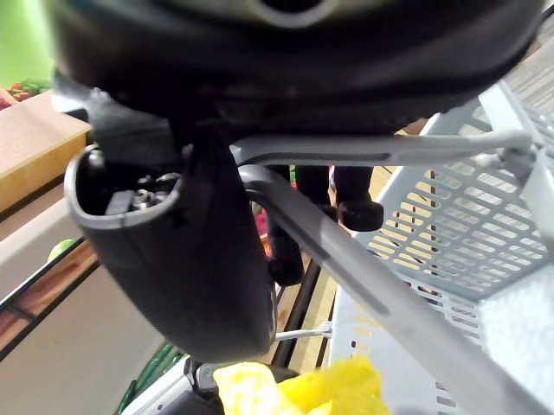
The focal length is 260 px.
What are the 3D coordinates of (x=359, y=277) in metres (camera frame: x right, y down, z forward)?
(0.022, 0.020, 0.076)

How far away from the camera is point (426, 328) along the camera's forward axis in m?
0.07

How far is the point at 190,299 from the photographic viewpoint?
0.06 m

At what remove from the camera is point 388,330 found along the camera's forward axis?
7.5 centimetres

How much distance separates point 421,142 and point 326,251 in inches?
1.83

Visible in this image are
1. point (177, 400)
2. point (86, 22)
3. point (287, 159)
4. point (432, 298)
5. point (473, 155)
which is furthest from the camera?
point (432, 298)

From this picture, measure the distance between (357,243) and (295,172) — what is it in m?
0.05

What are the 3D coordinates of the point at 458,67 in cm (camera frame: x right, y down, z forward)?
(3.3, -2.7, 5.0)

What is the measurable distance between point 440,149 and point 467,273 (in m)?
0.25

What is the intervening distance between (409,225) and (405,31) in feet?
0.84

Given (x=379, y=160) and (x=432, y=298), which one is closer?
(x=379, y=160)

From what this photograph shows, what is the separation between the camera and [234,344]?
83 millimetres

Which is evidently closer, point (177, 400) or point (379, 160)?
point (379, 160)

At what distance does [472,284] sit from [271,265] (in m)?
0.27

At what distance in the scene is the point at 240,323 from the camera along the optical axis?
0.256 ft

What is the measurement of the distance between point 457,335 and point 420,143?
57 mm

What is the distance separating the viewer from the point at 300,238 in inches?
3.29

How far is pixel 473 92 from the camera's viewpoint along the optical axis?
0.184ft

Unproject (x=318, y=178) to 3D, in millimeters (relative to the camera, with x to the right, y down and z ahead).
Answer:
(16, -14, 120)

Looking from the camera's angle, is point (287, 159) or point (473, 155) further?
point (473, 155)

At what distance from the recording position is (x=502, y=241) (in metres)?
0.24

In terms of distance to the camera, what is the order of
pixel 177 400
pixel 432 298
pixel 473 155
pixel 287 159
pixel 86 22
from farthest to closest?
pixel 432 298 > pixel 177 400 > pixel 473 155 > pixel 287 159 > pixel 86 22

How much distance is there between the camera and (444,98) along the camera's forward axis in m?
0.06
